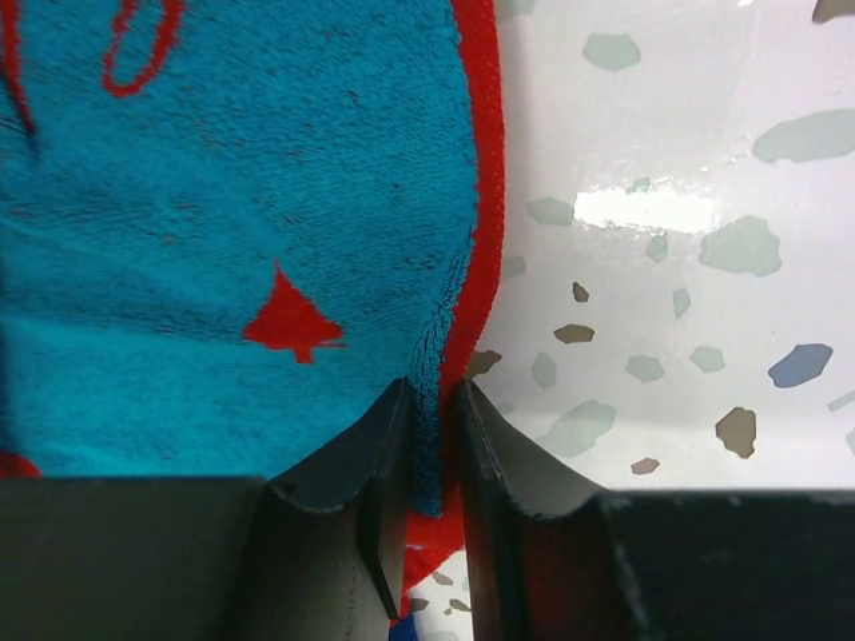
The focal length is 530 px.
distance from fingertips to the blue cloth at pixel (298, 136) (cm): 7.5
